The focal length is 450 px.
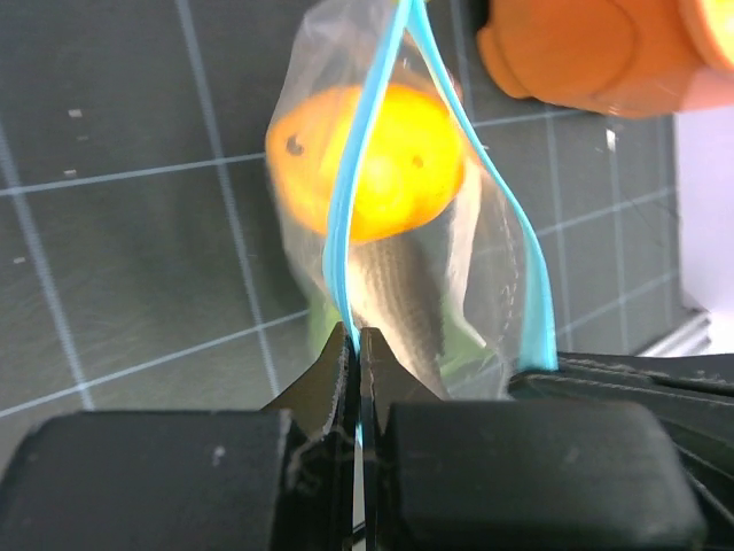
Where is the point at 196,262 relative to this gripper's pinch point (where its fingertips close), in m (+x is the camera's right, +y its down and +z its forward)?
(-0.101, -0.028, 0.123)

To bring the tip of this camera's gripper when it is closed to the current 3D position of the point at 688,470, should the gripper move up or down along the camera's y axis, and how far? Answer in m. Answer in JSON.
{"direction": "down", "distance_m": 0.039}

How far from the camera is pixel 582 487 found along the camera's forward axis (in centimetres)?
3.0

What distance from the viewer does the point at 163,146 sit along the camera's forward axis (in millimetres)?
257

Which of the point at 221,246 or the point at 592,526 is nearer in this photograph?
the point at 592,526

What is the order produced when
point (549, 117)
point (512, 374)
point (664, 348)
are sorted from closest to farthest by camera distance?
point (512, 374) → point (549, 117) → point (664, 348)

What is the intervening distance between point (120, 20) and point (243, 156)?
0.09m

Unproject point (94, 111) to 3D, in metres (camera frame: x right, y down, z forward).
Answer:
(-0.146, -0.089, 0.238)

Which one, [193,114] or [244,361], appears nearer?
[193,114]

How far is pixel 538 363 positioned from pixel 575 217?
0.37 m

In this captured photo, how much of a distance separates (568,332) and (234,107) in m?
0.39

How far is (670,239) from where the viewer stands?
1.885 feet

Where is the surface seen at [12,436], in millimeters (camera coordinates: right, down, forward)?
(-185, 82, 231)

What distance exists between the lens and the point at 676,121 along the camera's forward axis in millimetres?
556

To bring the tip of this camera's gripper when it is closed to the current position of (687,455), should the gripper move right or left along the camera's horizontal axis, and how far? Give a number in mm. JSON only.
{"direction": "right", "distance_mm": 99}

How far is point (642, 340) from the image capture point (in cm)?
56.1

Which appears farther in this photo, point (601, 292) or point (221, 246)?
point (601, 292)

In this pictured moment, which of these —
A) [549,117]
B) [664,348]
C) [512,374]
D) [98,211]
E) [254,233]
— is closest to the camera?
[512,374]

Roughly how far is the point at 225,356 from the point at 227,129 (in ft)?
0.47

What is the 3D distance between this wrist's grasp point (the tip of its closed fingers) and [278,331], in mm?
166

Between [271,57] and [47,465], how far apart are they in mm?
300

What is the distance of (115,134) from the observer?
24.4 centimetres

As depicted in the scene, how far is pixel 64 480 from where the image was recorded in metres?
0.03

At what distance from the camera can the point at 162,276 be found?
263mm

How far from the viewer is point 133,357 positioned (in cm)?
25.9

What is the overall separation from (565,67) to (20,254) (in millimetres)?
365

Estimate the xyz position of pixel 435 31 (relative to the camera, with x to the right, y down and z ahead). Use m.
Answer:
(0.053, -0.193, 0.350)
